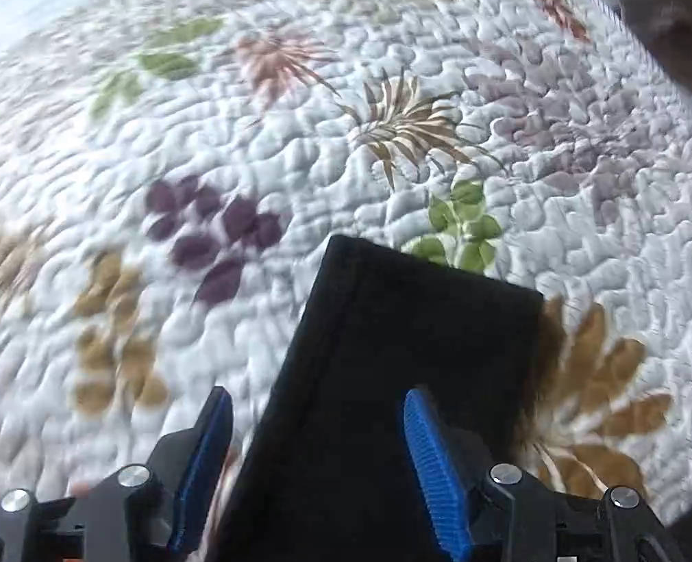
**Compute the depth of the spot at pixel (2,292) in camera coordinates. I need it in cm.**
~22.3 cm.

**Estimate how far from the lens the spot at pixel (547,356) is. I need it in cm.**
~21.8 cm.

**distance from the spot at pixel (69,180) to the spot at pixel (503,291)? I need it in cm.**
~30.3 cm.

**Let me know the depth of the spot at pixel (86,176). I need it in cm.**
~25.7 cm.

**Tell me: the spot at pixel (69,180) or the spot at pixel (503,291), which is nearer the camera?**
The spot at pixel (503,291).

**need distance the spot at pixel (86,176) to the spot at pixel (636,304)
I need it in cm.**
~39.6 cm.

